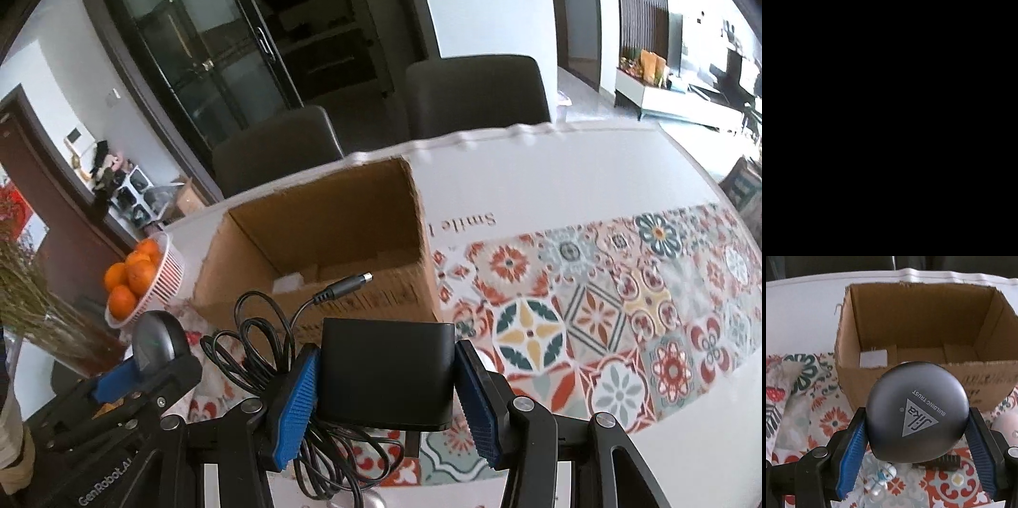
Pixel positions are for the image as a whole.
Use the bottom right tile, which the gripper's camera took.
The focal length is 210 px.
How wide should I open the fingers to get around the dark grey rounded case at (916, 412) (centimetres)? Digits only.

5.2

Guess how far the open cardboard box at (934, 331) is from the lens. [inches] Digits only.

14.8

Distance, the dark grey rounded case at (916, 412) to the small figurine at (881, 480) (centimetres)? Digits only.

21.5

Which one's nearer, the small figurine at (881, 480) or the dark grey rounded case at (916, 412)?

dark grey rounded case

